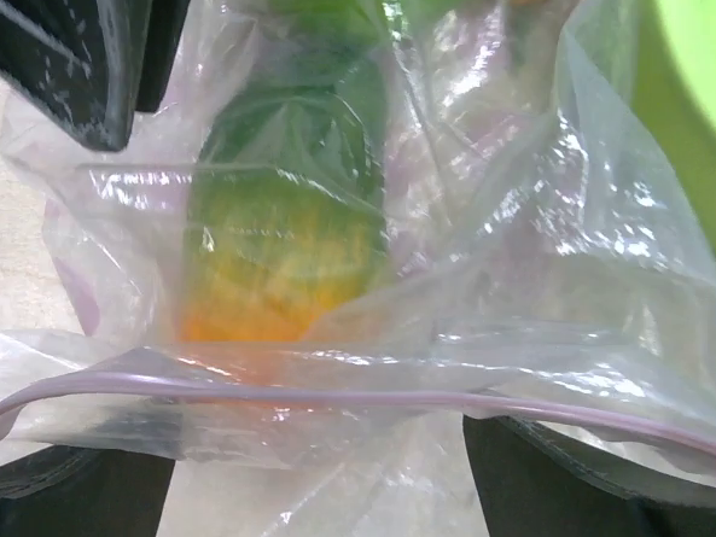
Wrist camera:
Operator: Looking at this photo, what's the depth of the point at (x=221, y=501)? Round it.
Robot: Close to 0.19 m.
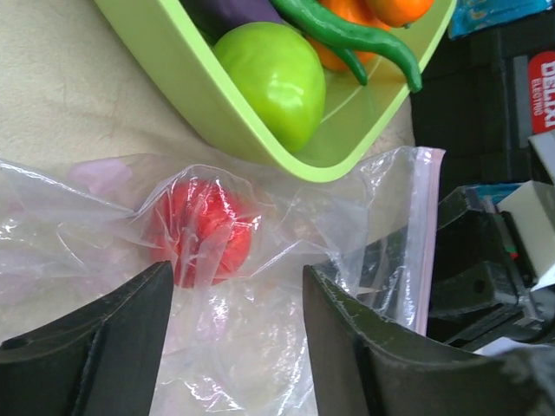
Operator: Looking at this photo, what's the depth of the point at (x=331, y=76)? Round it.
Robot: Close to 0.34 m.
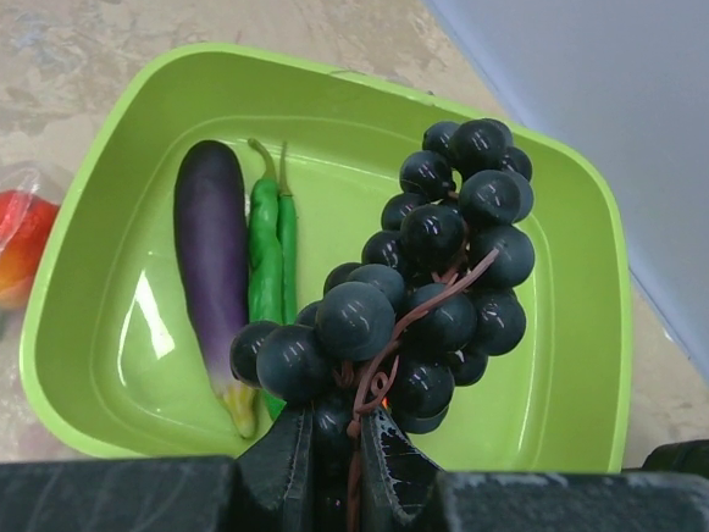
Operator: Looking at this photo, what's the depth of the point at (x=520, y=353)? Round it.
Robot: Close to 0.41 m.
